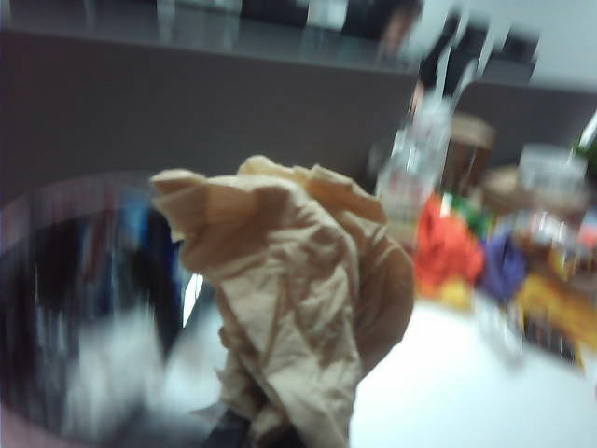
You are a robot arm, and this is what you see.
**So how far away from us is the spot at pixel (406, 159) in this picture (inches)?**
35.8 inches.

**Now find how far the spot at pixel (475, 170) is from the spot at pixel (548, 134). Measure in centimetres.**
77.8 centimetres.

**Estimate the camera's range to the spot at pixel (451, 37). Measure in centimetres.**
428.5 centimetres.

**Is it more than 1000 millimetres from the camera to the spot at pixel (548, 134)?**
Yes.

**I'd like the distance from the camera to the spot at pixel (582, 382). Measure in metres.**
0.723 metres.

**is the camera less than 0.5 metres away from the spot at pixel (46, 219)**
Yes.

